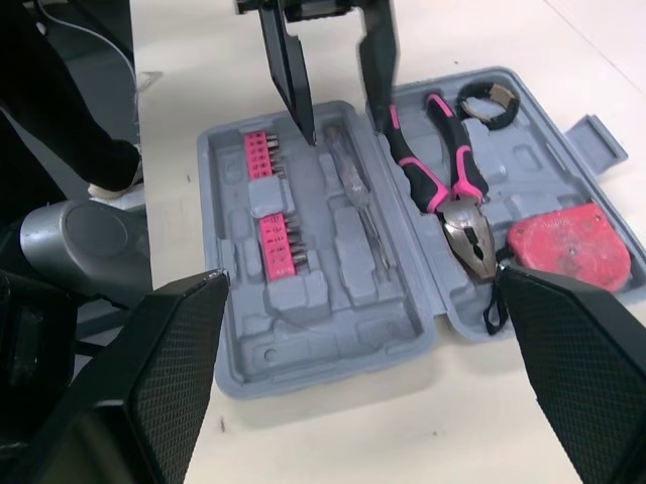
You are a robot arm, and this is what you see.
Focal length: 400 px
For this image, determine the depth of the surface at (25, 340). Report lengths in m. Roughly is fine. It's about 0.29 metres away.
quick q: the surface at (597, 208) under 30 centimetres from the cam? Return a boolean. true
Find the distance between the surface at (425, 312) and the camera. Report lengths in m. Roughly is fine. Looks like 0.22 metres.
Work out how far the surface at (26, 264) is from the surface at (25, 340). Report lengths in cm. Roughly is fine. Around 8 centimetres, point to point.
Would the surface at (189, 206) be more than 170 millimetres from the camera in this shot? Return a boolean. true
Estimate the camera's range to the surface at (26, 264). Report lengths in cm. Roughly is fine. About 34 centimetres.
